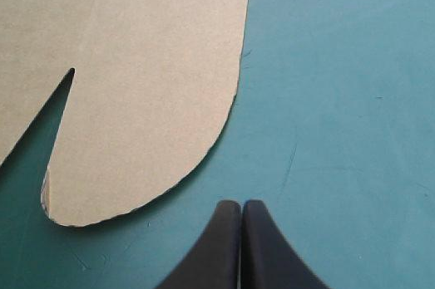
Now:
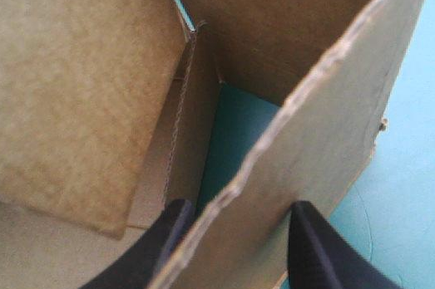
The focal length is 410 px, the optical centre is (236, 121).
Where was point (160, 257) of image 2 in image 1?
on the gripper
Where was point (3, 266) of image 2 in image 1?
out of view
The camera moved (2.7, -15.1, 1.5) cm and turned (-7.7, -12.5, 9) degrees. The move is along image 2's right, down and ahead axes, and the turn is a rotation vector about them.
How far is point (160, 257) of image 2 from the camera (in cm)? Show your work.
Same point in image 1: it moves with the camera, so can't triangulate
Estimated depth: about 8.6 cm
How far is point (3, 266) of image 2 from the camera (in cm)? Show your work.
Same point in image 1: out of view, so can't triangulate
Estimated depth: about 26.9 cm
